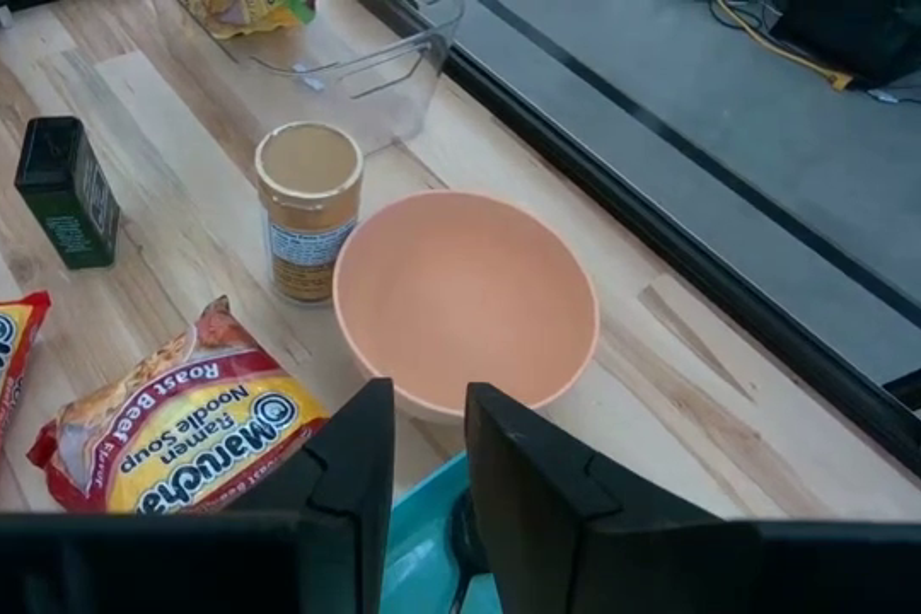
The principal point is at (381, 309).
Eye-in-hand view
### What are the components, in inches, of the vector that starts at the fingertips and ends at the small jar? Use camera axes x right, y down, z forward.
(-1.9, -2.8, 7.1)

